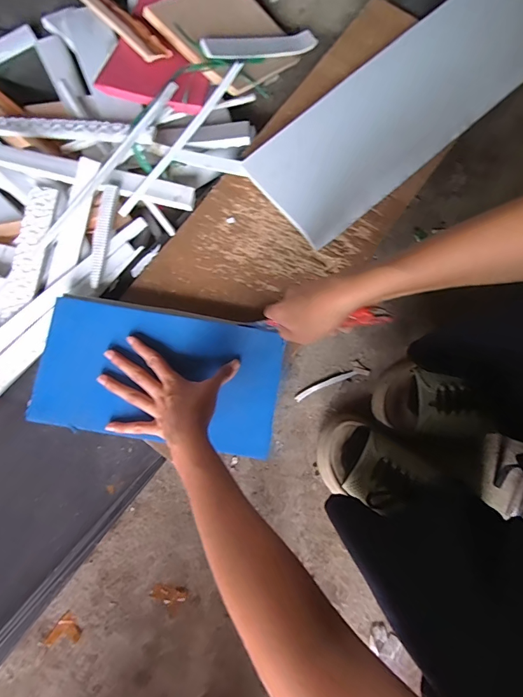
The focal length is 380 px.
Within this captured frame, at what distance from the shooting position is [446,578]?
16.97 inches

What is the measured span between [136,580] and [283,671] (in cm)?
39.4

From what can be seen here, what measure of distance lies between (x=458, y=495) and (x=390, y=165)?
42.6 centimetres

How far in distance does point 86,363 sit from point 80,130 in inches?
12.33

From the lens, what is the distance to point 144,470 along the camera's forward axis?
482 mm

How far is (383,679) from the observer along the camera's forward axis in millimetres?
202

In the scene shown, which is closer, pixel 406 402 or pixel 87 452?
pixel 87 452

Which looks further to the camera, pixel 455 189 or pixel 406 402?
pixel 455 189

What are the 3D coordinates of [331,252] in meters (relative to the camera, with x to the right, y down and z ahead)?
(0.093, -0.129, 0.512)

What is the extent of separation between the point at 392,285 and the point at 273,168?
10.65 inches

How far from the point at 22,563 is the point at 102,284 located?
0.350 meters

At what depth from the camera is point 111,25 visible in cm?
54.4

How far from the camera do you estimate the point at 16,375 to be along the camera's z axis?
1.627ft

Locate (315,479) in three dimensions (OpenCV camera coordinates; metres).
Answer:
(0.075, 0.182, 0.546)

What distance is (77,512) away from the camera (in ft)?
1.561

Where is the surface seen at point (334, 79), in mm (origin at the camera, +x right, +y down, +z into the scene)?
(104, -385, 538)

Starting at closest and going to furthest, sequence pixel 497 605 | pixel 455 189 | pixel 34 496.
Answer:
pixel 497 605 < pixel 34 496 < pixel 455 189

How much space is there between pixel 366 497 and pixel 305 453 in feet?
0.337

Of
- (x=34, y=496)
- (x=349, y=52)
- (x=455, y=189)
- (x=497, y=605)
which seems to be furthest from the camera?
(x=455, y=189)

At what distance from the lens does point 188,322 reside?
46.9 centimetres

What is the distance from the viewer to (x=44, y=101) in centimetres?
55.7

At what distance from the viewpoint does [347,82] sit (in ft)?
1.588

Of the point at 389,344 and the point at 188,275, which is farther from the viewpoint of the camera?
the point at 389,344
